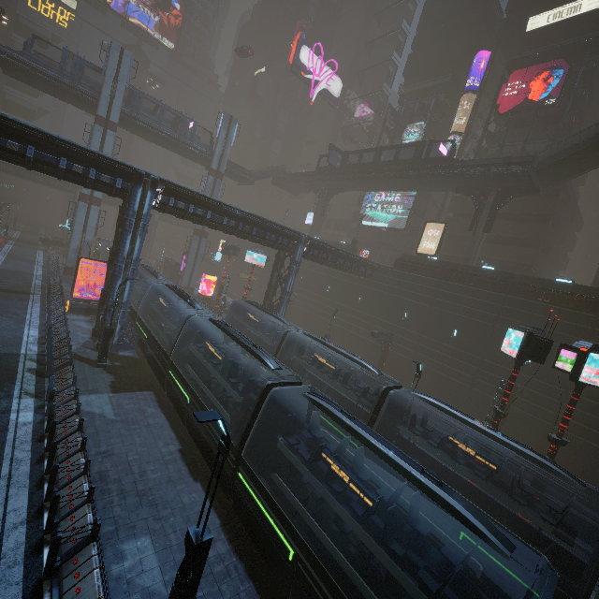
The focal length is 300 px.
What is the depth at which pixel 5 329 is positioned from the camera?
754 inches

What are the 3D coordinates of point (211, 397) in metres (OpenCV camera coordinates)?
(-3.89, 4.35, 13.33)

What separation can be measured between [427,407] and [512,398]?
6.79m

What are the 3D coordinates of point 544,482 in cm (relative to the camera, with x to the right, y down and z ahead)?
(1141, 853, 1396)

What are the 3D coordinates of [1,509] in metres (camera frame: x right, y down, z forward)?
(-8.70, 6.13, 8.74)

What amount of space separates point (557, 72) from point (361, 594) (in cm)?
5004

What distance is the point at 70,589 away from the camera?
7.08 m

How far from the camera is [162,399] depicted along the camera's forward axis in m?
18.0

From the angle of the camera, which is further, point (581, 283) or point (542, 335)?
point (581, 283)

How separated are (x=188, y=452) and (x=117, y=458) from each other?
2.73 meters

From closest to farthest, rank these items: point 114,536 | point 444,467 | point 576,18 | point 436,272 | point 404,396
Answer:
point 114,536
point 444,467
point 404,396
point 436,272
point 576,18

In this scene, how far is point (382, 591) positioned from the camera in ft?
26.7

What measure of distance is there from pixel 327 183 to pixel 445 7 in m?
32.8

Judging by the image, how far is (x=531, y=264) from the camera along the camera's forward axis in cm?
3525

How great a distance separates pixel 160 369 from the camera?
18000 millimetres

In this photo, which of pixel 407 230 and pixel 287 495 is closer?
pixel 287 495

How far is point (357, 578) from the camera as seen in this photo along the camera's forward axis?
7.07 meters

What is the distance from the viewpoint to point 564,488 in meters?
20.2

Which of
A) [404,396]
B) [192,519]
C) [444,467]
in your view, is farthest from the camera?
[404,396]

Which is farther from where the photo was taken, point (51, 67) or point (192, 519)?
point (51, 67)

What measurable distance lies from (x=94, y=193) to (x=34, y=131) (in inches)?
888

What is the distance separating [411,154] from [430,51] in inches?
637

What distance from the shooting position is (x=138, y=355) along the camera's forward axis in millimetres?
22797
